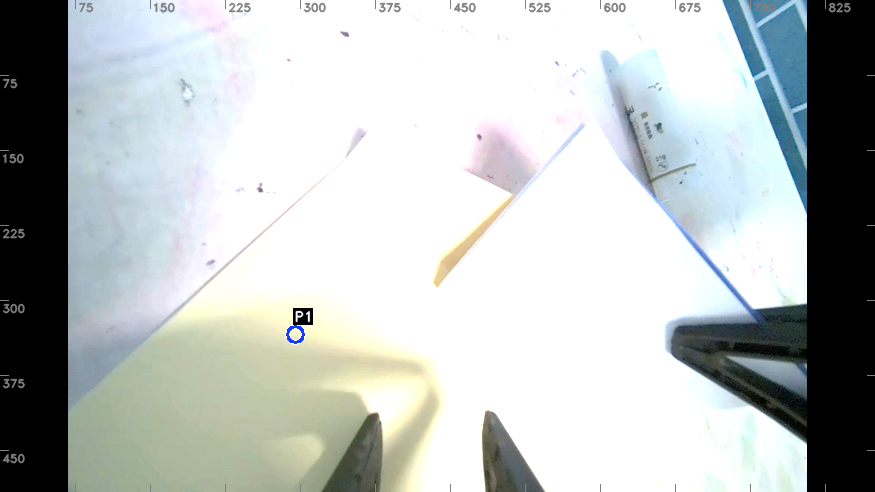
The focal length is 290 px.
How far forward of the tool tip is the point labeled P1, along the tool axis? roughly 13 mm
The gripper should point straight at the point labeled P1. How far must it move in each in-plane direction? left by 42 mm; up by 25 mm
